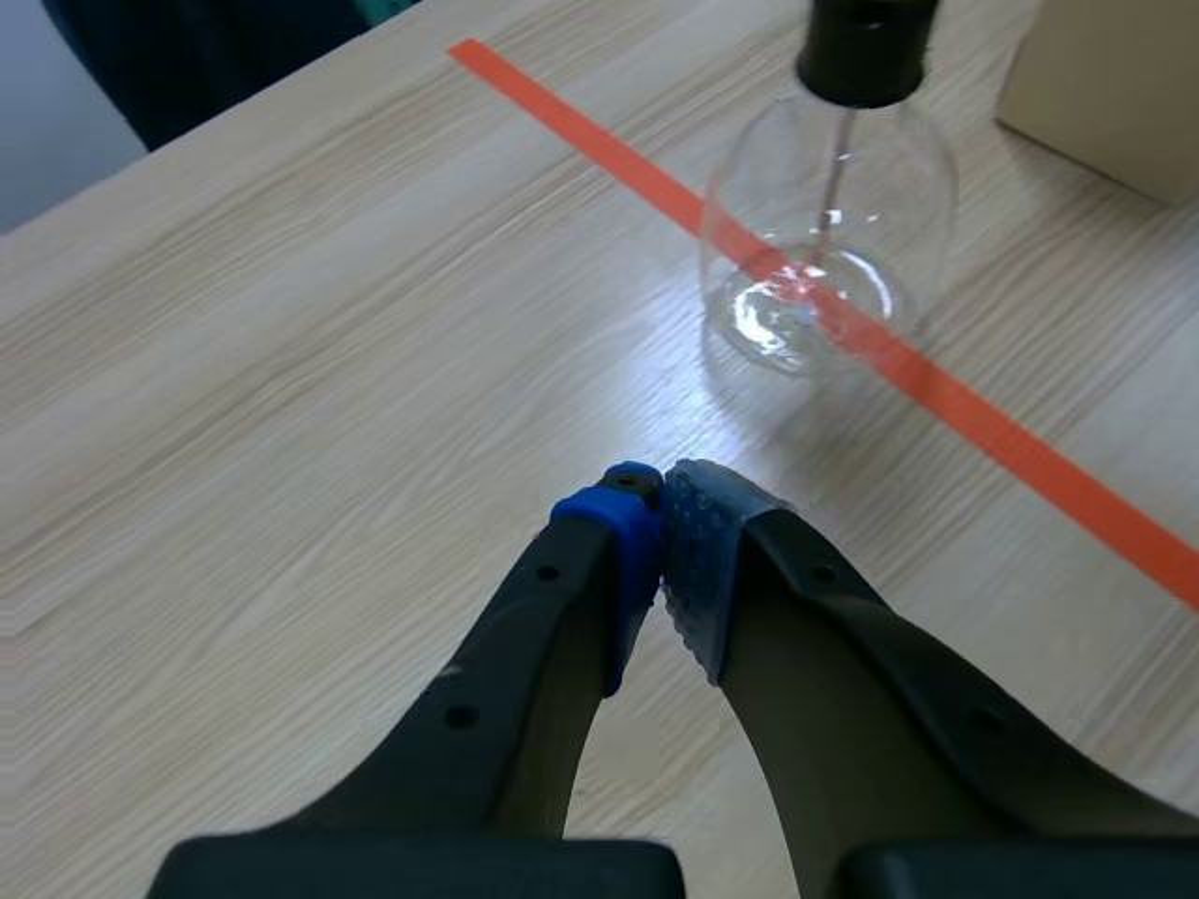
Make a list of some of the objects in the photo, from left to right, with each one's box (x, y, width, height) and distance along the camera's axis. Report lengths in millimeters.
1. red tape strip: [450, 39, 749, 572], 262 mm
2. clear glass bottle: [701, 0, 256, 375], 244 mm
3. cardboard box: [999, 0, 200, 204], 319 mm

